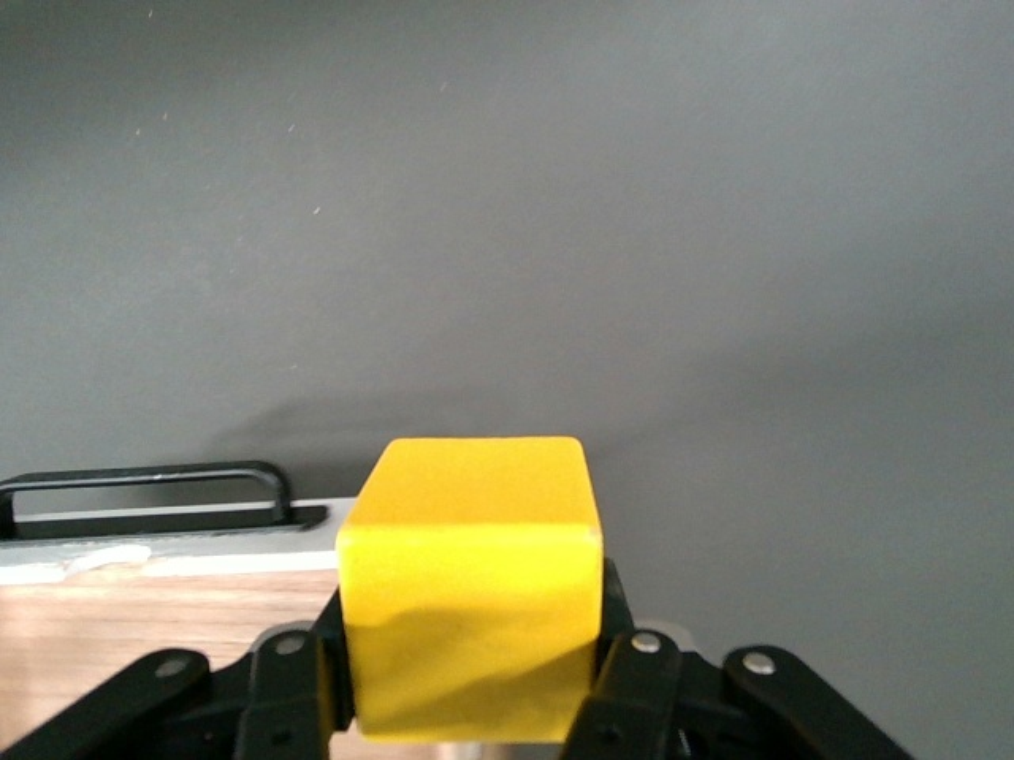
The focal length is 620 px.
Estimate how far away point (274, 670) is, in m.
0.107
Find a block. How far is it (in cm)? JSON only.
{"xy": [469, 539], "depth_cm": 11.4}
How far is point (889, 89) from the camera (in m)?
0.400
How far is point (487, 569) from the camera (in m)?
0.114
